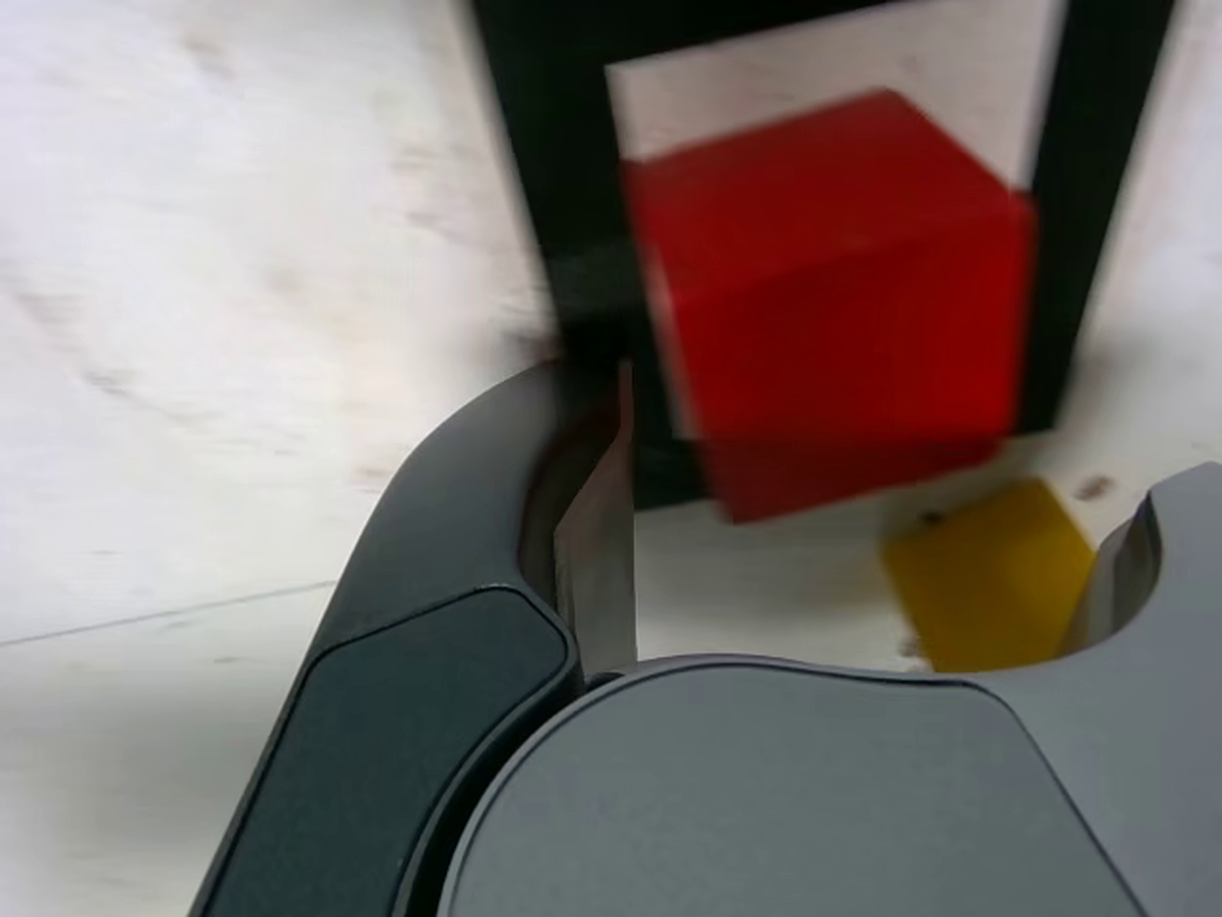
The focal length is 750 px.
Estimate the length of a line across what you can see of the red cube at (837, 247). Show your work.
Physical span ≈ 5.3 cm
Edge pixels: (800, 118), (905, 481)
Span in the image = sqrt((905 - 800)^2 + (481 - 118)^2) = 378 px
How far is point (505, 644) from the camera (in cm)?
7.1
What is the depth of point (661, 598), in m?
0.181
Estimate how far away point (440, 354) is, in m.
0.129
